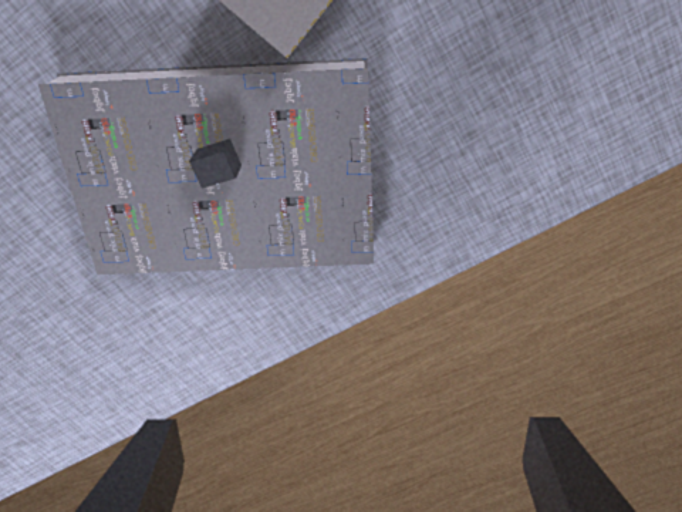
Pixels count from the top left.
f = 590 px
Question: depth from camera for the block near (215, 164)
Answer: about 37.2 centimetres

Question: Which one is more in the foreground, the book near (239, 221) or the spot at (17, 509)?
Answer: the book near (239, 221)

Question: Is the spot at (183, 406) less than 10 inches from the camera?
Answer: no

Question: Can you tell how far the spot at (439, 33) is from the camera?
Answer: about 37.8 centimetres

